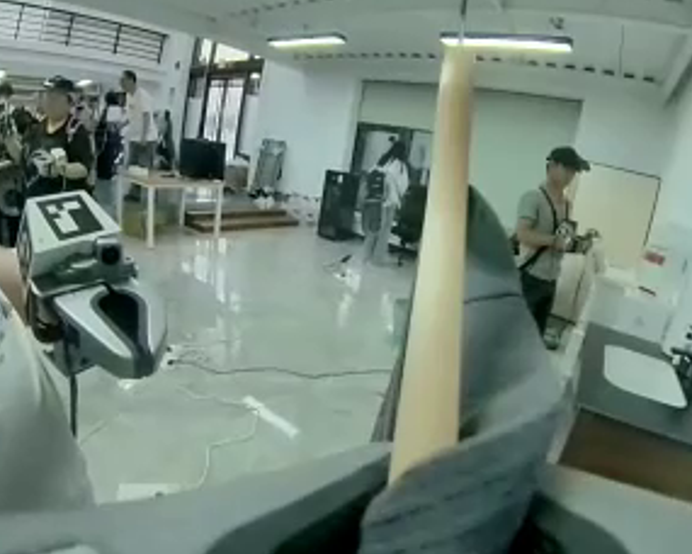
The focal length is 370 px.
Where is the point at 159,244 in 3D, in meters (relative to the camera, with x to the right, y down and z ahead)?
(-2.129, -0.351, 4.104)

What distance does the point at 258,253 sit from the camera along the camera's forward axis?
421.7 cm

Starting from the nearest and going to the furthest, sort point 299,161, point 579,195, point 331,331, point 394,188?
point 331,331 → point 579,195 → point 394,188 → point 299,161

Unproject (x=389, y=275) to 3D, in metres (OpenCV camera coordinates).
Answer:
(0.478, -0.011, 4.039)

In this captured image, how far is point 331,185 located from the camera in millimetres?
5167

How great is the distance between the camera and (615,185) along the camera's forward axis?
10.009 ft

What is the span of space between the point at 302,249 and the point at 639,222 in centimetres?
390.4

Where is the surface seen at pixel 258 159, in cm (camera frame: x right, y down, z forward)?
(-141.5, -182.9, 570.3)

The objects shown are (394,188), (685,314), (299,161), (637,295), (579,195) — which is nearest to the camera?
(685,314)

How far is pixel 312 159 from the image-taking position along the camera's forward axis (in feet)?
17.74

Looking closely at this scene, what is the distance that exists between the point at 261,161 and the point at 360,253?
2.36m

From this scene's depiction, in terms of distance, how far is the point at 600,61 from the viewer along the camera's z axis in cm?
287.1

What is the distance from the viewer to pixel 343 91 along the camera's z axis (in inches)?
194.53

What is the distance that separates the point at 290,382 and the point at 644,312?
2.04 meters

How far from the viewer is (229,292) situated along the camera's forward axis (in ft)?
10.25

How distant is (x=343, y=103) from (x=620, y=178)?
379.0cm

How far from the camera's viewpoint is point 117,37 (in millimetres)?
4942

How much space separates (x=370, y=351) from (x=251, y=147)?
4.51m

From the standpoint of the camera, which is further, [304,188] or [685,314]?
[304,188]

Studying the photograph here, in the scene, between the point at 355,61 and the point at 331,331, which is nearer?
the point at 331,331

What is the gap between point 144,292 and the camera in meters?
0.34

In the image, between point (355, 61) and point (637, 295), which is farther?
point (355, 61)

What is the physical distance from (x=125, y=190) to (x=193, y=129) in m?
1.84
